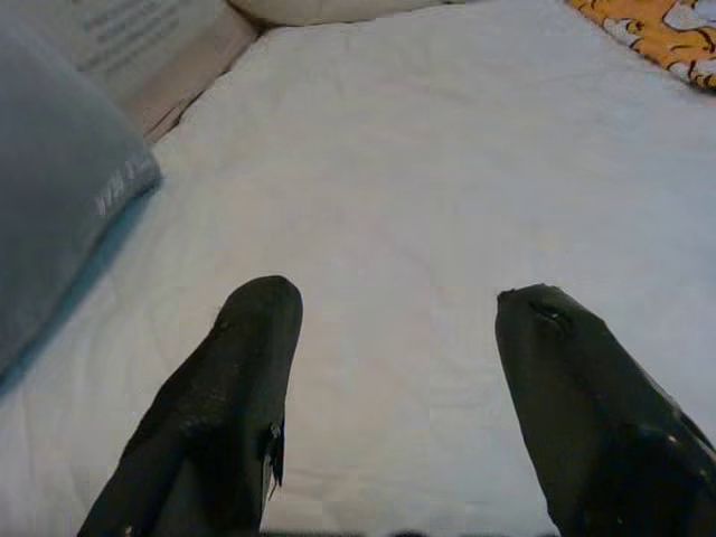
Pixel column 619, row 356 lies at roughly 70 millimetres from the camera.
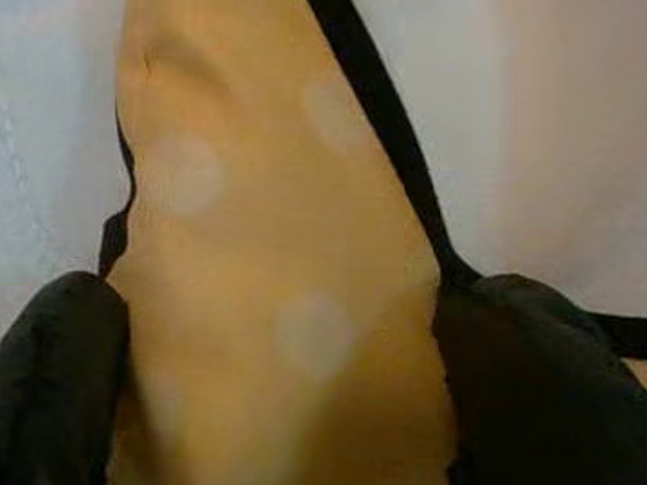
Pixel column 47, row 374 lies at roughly 71 millimetres from the camera.
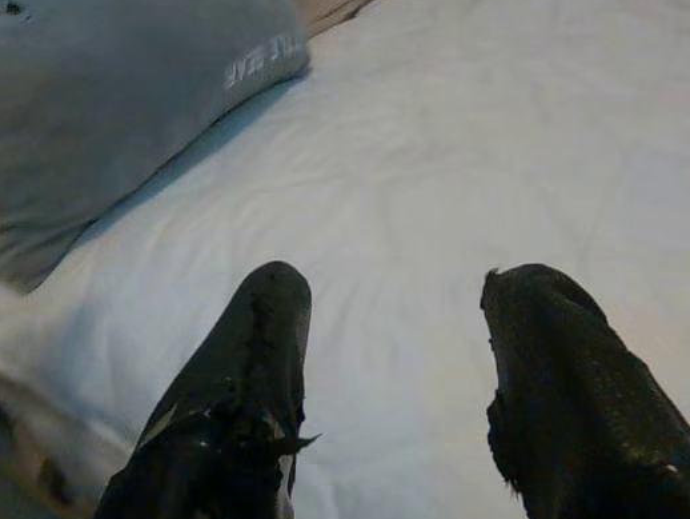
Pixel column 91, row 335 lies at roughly 368 millimetres from the camera.
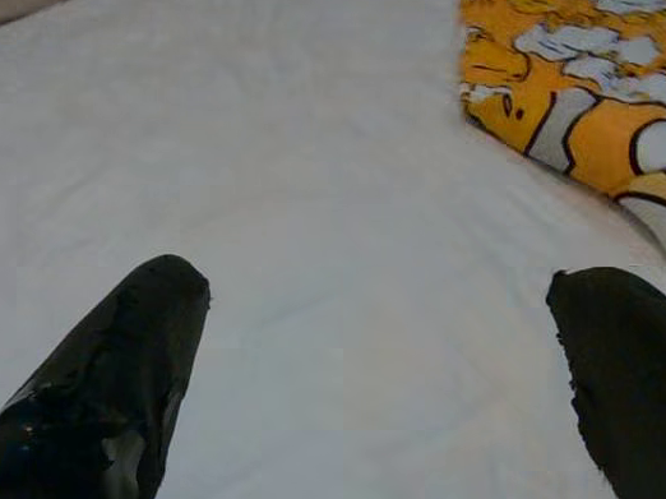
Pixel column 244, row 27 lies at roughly 796 millimetres from the camera.
